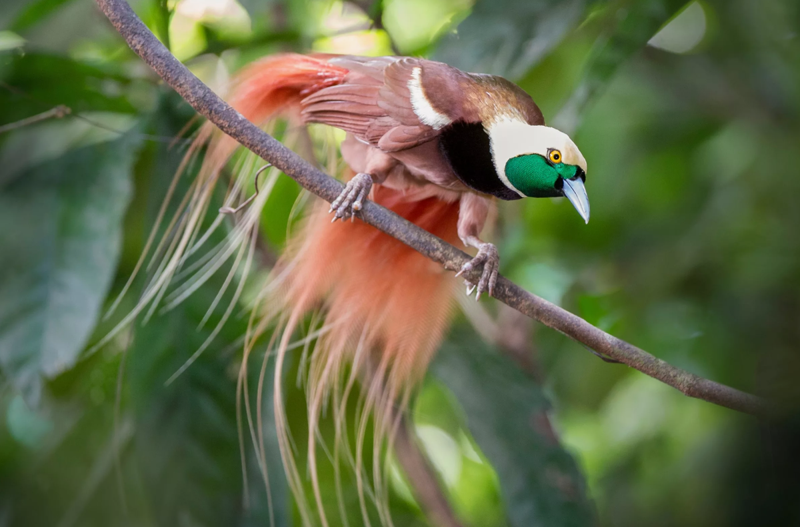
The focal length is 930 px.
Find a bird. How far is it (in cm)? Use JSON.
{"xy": [411, 175], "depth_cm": 50.5}
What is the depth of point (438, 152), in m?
0.469
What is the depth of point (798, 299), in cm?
31.2
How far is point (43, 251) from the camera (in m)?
0.592
